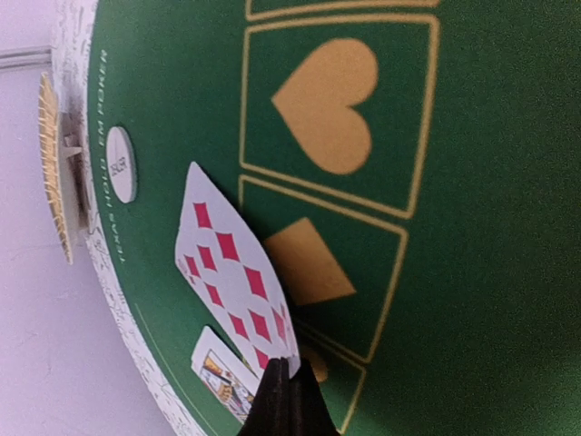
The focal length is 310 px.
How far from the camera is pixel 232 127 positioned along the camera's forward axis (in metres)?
0.094

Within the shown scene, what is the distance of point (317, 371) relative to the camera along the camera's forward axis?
0.097 meters

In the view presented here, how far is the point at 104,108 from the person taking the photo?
180 millimetres

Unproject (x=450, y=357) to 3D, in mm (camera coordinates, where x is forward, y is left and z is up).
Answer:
(63, -39, -35)

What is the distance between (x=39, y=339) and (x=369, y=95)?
506mm

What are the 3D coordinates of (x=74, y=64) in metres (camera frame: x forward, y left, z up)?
(0.240, 0.219, 0.153)

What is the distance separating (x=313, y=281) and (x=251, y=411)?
4.0 cm

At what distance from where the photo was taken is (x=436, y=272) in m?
0.062

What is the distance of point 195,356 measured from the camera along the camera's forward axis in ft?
0.504

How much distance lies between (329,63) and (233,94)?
0.117ft

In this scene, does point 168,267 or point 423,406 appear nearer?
point 423,406

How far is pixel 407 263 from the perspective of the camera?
6.6 centimetres

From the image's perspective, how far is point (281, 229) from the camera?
0.090m

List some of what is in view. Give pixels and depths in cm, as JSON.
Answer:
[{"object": "white chip", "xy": [121, 163], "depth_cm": 16.2}, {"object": "green mat", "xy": [490, 273], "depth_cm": 5.3}, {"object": "face card", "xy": [220, 376], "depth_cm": 14.1}]

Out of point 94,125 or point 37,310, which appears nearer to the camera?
point 94,125

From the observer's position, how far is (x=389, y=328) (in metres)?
0.073

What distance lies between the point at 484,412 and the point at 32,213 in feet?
1.783

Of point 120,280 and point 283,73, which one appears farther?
point 120,280
